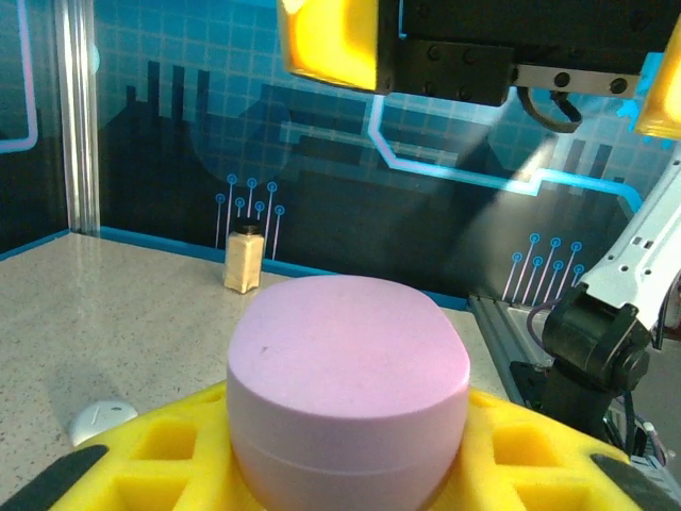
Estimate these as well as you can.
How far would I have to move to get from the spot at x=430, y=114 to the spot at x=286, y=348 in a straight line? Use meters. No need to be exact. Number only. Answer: 0.66
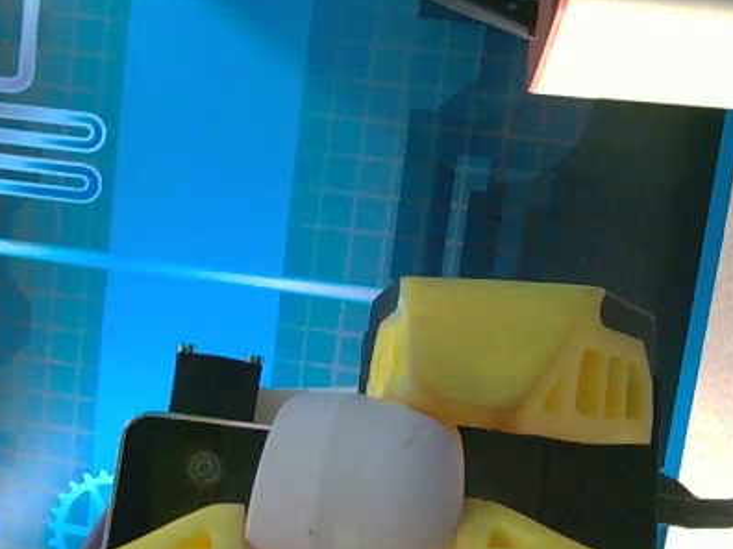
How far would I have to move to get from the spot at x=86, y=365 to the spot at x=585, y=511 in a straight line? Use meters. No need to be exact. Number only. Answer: 0.71
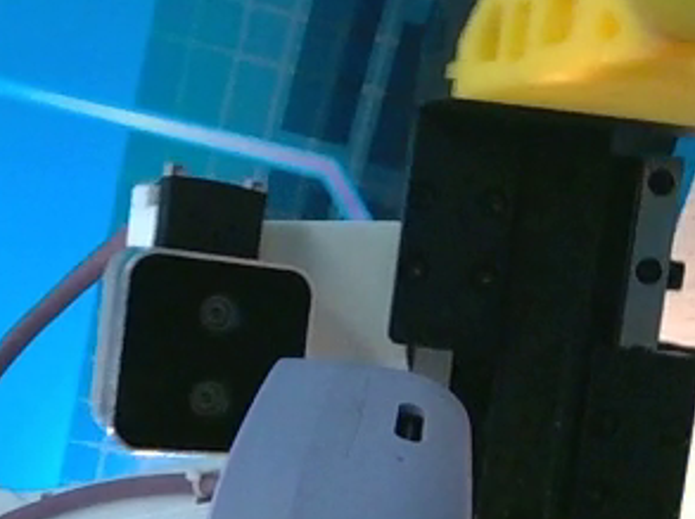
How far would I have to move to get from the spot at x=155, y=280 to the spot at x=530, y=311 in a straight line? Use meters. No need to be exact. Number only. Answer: 0.08
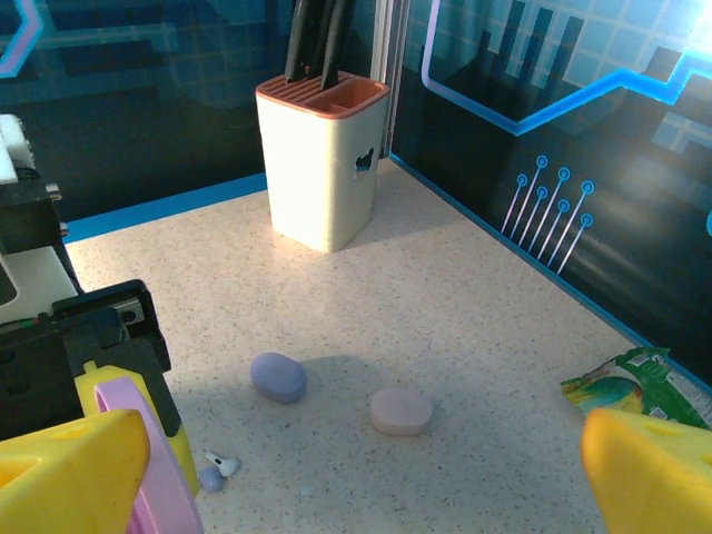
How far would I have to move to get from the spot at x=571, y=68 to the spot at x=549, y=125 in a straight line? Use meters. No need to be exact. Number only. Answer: 0.07
